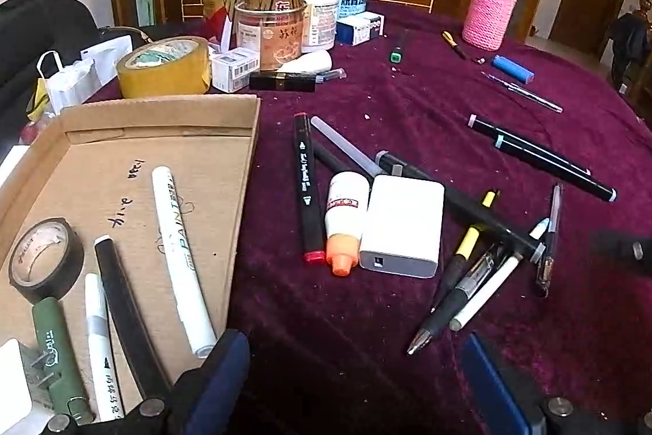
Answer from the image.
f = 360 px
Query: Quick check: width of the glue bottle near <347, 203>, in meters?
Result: 0.024 meters
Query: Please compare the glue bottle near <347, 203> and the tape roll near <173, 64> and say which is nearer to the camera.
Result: the glue bottle
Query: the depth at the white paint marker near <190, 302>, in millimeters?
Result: 161 millimeters
